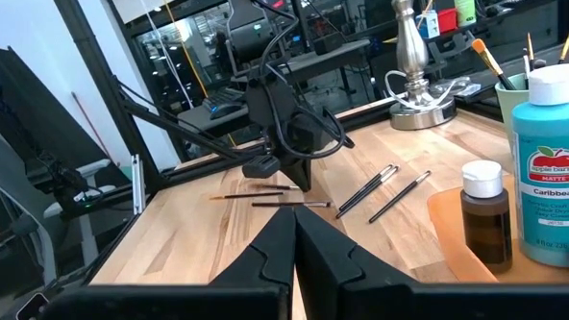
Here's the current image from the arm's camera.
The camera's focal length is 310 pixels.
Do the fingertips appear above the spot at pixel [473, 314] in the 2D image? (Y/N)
Y

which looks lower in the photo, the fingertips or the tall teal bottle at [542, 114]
the fingertips

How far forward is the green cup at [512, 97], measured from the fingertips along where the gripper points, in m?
0.272m

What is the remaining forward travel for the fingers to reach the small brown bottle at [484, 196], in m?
0.128m

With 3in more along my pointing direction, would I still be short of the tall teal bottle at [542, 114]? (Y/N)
Y

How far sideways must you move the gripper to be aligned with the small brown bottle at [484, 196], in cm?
right: 16.3cm

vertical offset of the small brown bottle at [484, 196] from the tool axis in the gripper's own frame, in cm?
down: 5.7cm

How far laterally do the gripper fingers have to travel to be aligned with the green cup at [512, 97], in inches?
right: 10.9in

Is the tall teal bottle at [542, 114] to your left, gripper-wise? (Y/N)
N

